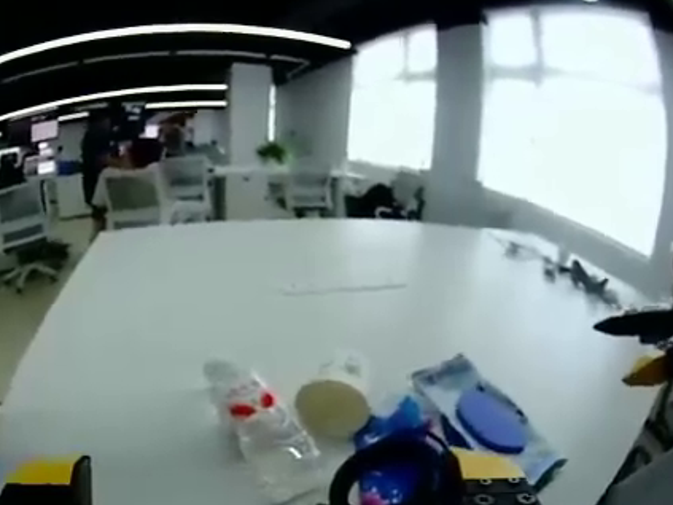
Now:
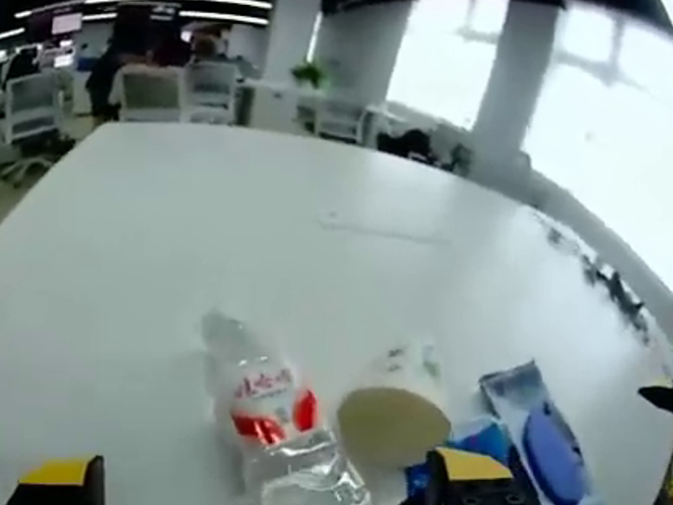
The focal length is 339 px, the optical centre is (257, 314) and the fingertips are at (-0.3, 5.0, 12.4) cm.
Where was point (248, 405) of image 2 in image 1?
[235, 400]
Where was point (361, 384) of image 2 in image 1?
[304, 383]
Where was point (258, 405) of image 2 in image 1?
[241, 399]
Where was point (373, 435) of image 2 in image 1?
[321, 415]
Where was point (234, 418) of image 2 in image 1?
[229, 409]
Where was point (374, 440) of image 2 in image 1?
[323, 418]
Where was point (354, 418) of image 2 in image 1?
[306, 405]
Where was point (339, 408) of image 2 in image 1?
[295, 400]
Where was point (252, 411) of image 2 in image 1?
[238, 402]
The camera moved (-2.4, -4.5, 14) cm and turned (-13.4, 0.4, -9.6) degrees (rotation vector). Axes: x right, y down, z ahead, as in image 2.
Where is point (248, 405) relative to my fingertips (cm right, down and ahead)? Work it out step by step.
Same point in image 1: (235, 400)
Lens distortion: small
Corrected for the turn = (235, 400) rotated by (13.4, -0.4, 9.6) degrees = (226, 314)
Parallax in y = 314 - 405 = -91 px
Pixels from centre = 314 - 314 = 0 px
Depth = (focal length · move down - pixels from centre · move ahead) / parallax = (339 · (-4.5) - 0 · 14) / (-91) = (-1525.5 - 0) / (-91) = -1525.5 / (-91) = 16.8 cm
Right of the camera = (x - centre x) · depth / focal length = (248 - 257) · 16.8 / 339 = -0.4 cm
Down from the camera = (y - centre y) · depth / focal length = (405 - 314) · 16.8 / 339 = 4.5 cm
Offset = (right, down, depth) - fingertips = (-0.4, 4.5, 16.8) - (-0.3, 5.0, 12.4) = (-0.1, -0.5, 4.4) cm
Between the fingers? no
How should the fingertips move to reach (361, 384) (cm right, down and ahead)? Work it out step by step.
Same point in image 1: (304, 383)
Lens distortion: small
Corrected for the turn = (304, 383) rotated by (13.4, -0.4, 9.6) degrees = (295, 310)
Parallax in y = 310 - 384 = -74 px
Pixels from centre = 310 - 314 = -4 px
Depth = (focal length · move down - pixels from centre · move ahead) / parallax = (339 · (-4.5) - (-4) · 14) / (-74) = (-1525.5 - (-56)) / (-74) = -1469.5 / (-74) = 19.9 cm
Right of the camera ≈ 6.5 cm
Down from the camera ≈ 4.3 cm
Offset = (right, down, depth) - fingertips = (6.5, 4.3, 19.9) - (-0.3, 5.0, 12.4) = (6.8, -0.7, 7.5) cm
Between the fingers? no
